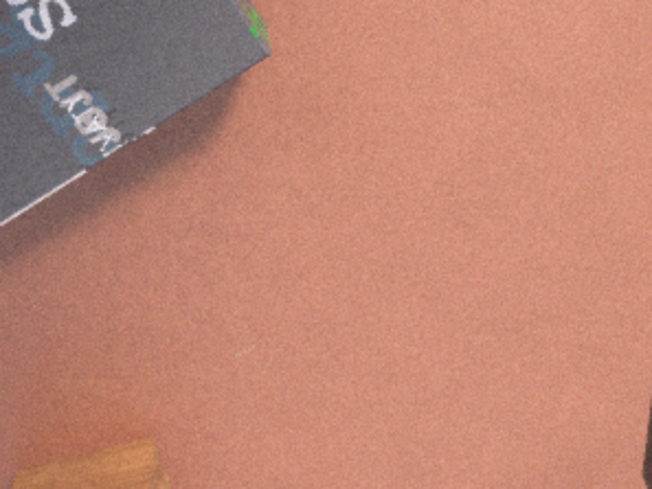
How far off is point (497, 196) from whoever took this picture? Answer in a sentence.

The z-distance from the camera to point (497, 196) is 0.254 m.

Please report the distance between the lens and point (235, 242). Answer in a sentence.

The distance from the camera to point (235, 242) comes out to 0.252 m.

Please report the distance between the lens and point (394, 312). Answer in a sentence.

Point (394, 312) appears at a camera distance of 0.266 m.

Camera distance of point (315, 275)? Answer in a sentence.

Point (315, 275) sits 0.258 m from the camera.

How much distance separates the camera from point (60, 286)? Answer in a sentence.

The scene depth at point (60, 286) is 0.253 m.

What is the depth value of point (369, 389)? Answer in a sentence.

Point (369, 389) sits 0.276 m from the camera.

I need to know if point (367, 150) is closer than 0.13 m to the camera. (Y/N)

N

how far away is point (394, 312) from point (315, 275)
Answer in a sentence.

The estimated distance from point (394, 312) to point (315, 275) is 0.024 m.

